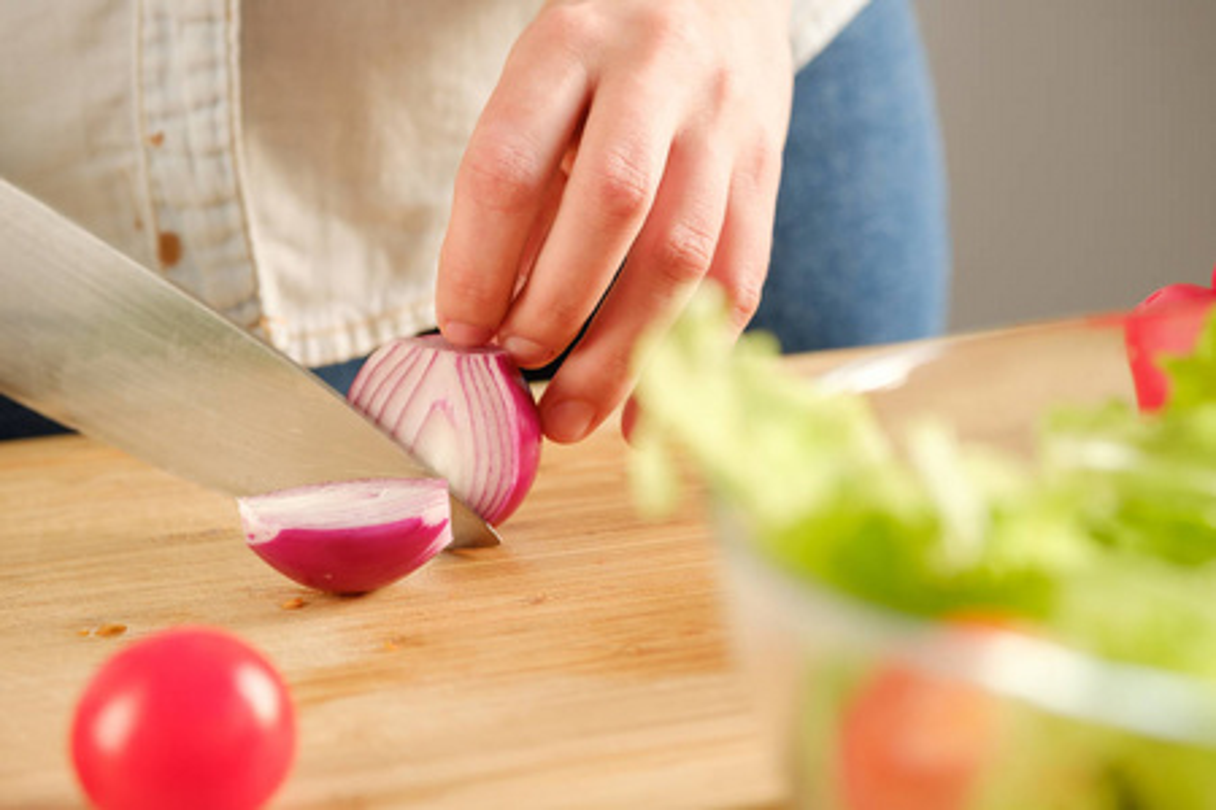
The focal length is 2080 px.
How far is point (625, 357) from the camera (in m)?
0.557
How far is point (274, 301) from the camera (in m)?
0.710
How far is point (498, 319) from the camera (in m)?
0.555
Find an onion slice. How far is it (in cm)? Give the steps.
Pixel: (349, 530)
Edges: (247, 538), (449, 525)
Size in pixels = √((449 - 247)² + (538 - 525)²) = 202 px
Actual size ≈ 4.9 cm
Distance from the camera = focal length × actual size / size in pixels = 2080 × 4.9 / 202 = 50.5 cm
